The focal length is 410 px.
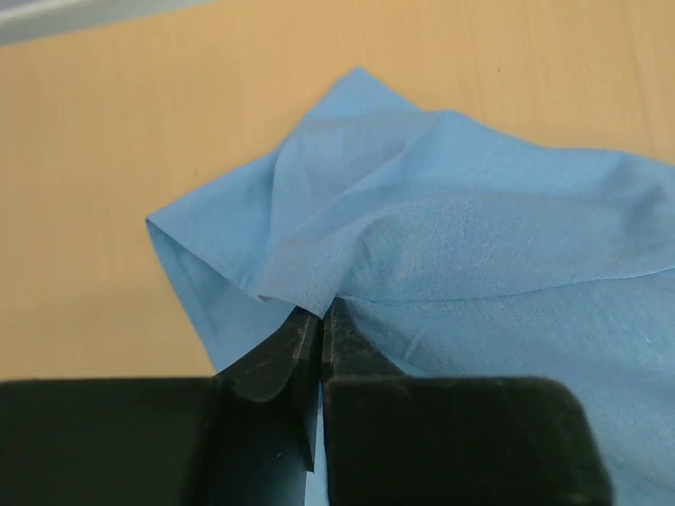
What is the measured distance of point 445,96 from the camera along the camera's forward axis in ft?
0.866

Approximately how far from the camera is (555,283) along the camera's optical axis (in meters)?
0.205

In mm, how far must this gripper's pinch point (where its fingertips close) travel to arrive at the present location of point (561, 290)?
130

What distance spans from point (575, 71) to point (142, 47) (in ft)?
0.964

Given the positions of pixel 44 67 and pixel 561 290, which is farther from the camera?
pixel 44 67

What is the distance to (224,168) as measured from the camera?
27.9cm

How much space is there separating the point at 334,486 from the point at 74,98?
0.358 meters

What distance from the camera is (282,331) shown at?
0.106 metres

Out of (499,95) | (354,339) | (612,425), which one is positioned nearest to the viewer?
(354,339)

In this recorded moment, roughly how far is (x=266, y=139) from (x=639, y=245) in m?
0.226

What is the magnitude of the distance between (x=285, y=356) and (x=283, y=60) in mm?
248

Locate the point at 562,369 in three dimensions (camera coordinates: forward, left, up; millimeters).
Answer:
(199, -108, -54)

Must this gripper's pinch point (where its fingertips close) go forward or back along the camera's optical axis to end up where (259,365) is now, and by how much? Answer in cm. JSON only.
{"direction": "back", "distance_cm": 6.5}

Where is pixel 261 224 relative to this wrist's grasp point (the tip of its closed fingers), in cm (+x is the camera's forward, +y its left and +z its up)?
(10.5, 4.3, 3.8)

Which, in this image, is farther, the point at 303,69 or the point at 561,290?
the point at 303,69

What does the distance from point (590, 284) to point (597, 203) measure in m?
0.045

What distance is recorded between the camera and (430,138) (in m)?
0.232

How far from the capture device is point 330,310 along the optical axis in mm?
125

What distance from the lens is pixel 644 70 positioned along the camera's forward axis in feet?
0.818

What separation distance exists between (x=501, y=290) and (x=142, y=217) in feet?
0.770

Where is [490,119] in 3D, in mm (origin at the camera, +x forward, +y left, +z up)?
(259, -95, 88)

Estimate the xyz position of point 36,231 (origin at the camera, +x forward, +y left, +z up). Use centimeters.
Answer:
(29.3, 21.9, 2.0)

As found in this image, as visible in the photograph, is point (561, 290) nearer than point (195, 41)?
Yes

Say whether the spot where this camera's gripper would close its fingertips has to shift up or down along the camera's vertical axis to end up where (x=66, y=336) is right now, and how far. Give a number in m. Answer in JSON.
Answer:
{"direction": "down", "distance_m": 0.038}

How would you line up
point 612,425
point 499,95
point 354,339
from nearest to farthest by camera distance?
point 354,339 < point 612,425 < point 499,95

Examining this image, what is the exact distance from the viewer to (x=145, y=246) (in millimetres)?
282

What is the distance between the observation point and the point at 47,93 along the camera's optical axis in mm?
301
